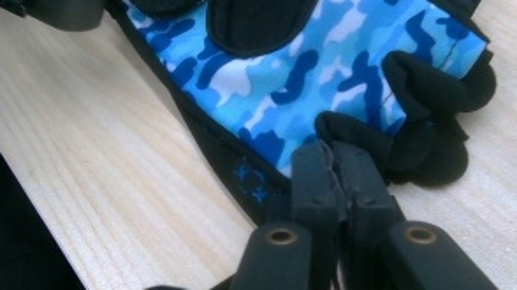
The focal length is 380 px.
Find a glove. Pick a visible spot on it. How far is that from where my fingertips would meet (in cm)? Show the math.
Where the fingertips would meet: pixel (321, 176), depth ≈ 11.2 cm
Glove: pixel (329, 50), depth ≈ 11.4 cm
Forward = object depth - fingertip depth = 11.4 - 11.2 = 0.2 cm
Right of the fingertips ≈ 0.3 cm
Down from the fingertips ≈ -3.8 cm
Distance = sqrt(forward^2 + right^2 + down^2) = sqrt(0.2^2 + 0.3^2 + (-3.8)^2) = 3.8 cm
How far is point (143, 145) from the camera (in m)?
0.136
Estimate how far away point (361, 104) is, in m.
0.096
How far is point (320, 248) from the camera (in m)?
0.073
